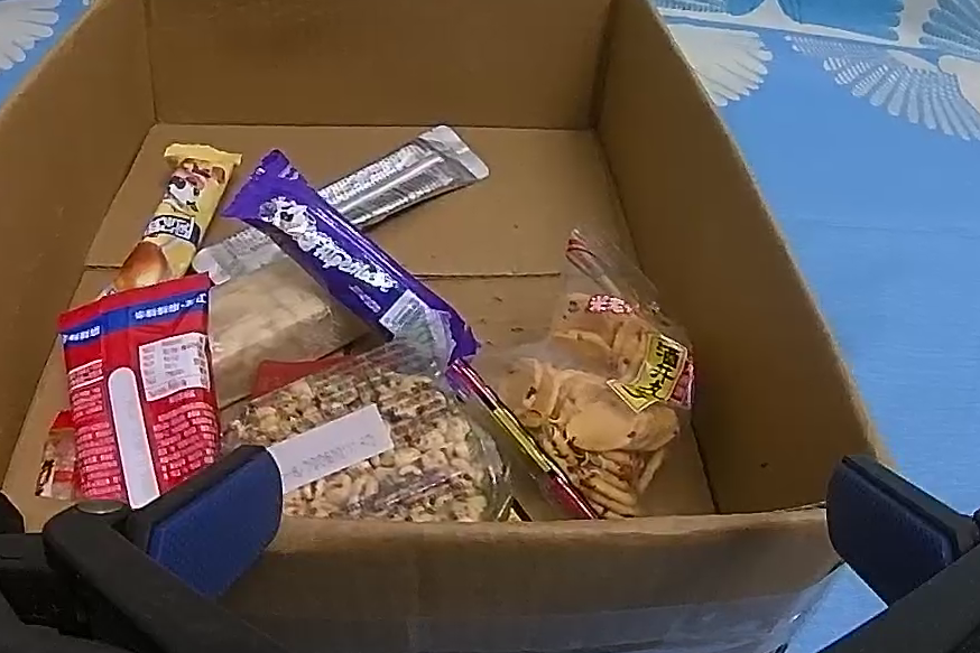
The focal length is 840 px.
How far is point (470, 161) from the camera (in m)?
0.444
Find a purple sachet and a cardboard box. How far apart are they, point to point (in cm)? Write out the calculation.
Purple sachet: at (274, 199), depth ~ 30.8 cm
Cardboard box: at (579, 103), depth ~ 48.0 cm
Offset in the image plane ~ 13.9 cm
Depth offset = 48.0 - 30.8 = 17.2 cm
Total distance = sqrt(offset in the image plane**2 + depth offset**2) = sqrt(13.9**2 + 17.2**2) = 22.1 cm
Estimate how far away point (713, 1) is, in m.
0.696
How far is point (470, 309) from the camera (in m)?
0.365
